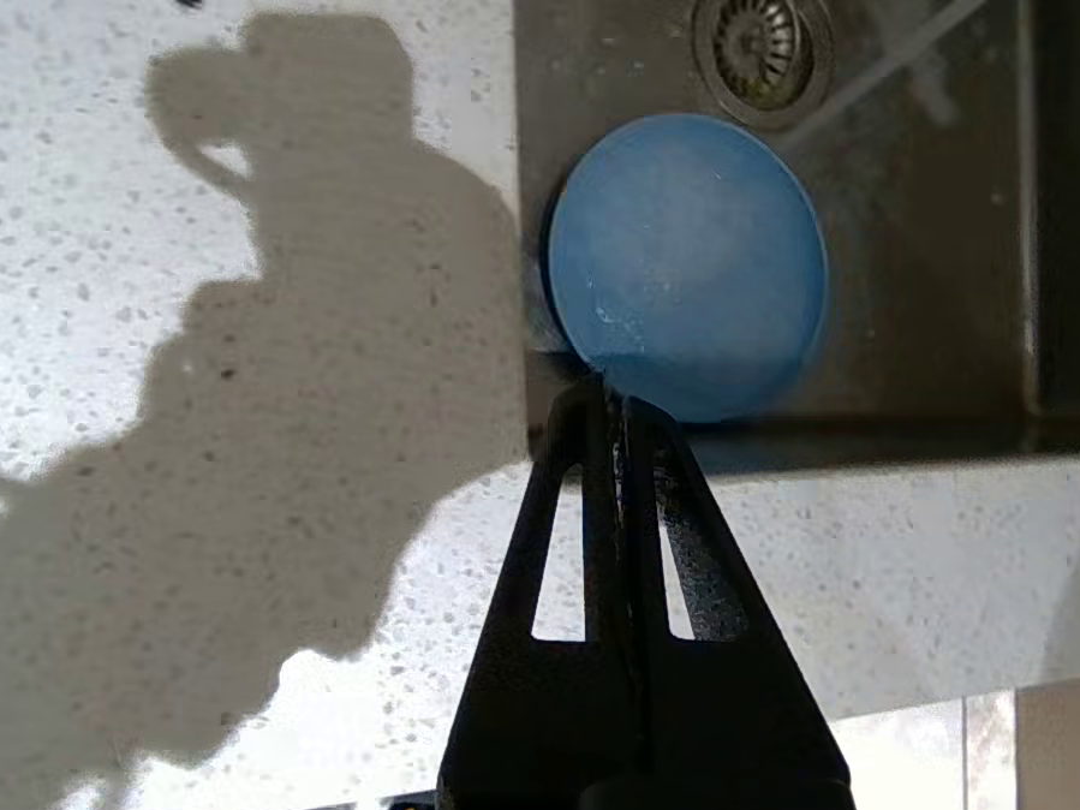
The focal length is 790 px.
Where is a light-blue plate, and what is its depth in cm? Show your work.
Pixel: (688, 264)
Edges: (556, 197), (822, 330)
Size in pixels = sqrt((822 - 556)**2 + (330 - 197)**2) = 297 px
Physical size ~ 20.2 cm
Depth = focal length * physical size / size in pixels = 790 * 20.2 / 297 = 53.7 cm
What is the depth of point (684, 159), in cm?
50.9
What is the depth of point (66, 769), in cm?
22.6
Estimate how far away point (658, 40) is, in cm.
53.0
